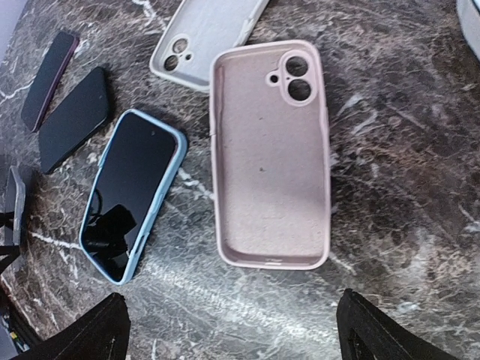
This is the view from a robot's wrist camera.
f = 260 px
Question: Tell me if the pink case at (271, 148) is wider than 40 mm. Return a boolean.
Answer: true

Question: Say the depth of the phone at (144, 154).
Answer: approx. 0.198 m

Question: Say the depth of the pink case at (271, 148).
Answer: approx. 0.165 m

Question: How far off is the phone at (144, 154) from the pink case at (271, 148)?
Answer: approx. 0.101 m

